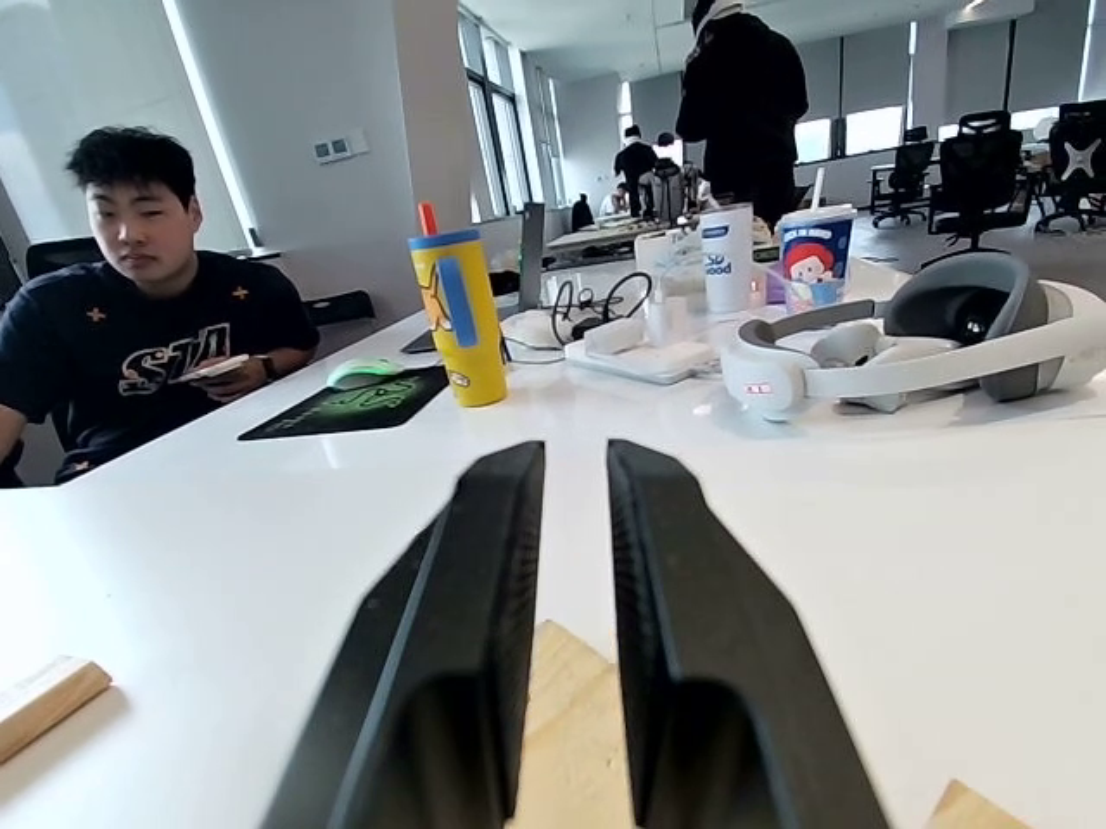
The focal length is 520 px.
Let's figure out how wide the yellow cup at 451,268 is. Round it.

approximately 3 inches

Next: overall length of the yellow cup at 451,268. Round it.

approximately 8 inches

